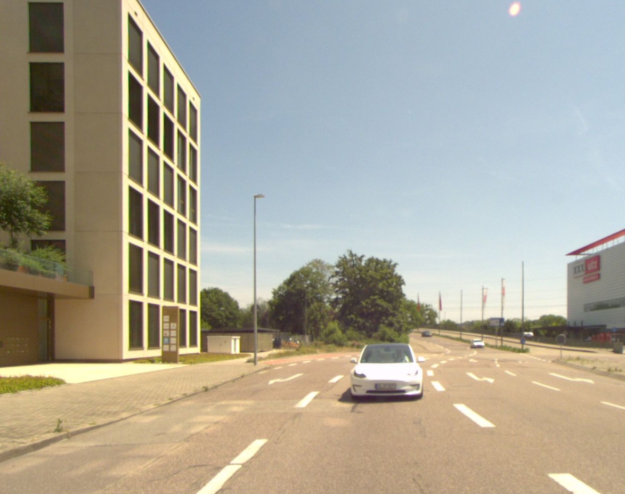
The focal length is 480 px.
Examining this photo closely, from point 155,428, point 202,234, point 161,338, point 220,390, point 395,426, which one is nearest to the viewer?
point 395,426

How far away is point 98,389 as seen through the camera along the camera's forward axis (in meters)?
16.3

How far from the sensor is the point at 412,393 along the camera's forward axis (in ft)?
38.3

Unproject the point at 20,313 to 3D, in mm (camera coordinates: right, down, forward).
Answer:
(-15439, 3750, 27403)

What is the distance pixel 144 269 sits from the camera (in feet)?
109

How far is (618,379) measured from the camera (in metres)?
16.6

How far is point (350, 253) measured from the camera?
250 ft

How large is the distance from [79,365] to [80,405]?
1565cm

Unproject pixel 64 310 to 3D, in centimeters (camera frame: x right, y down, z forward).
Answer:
(-1458, 396, 3028)

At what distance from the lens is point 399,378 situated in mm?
11744

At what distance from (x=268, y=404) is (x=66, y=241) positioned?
23035mm

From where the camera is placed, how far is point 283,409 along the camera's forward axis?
11.7 metres

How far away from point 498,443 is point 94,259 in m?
28.5

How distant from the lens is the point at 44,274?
27628 millimetres

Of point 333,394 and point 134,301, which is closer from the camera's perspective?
point 333,394

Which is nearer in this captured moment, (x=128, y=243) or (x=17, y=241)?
(x=17, y=241)

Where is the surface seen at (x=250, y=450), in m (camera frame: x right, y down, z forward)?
(-0.96, 3.16, 7.23)

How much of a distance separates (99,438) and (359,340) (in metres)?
57.3

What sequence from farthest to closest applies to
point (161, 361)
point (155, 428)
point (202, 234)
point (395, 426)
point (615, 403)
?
point (202, 234)
point (161, 361)
point (615, 403)
point (155, 428)
point (395, 426)

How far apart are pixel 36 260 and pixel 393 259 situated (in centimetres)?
5341

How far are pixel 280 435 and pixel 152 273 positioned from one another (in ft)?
93.0

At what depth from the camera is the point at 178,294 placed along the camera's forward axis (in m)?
38.6

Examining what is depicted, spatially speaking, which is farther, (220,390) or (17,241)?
(17,241)
